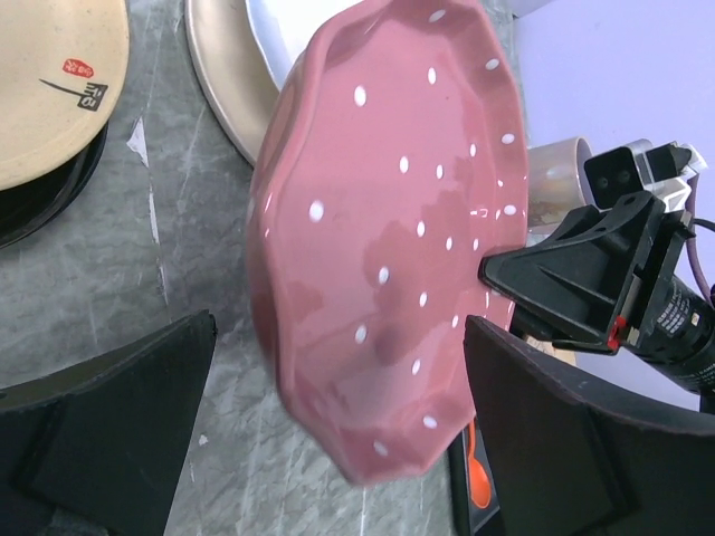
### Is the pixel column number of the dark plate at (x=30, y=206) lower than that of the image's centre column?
Yes.

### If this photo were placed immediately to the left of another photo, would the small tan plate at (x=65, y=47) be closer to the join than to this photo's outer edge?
No.

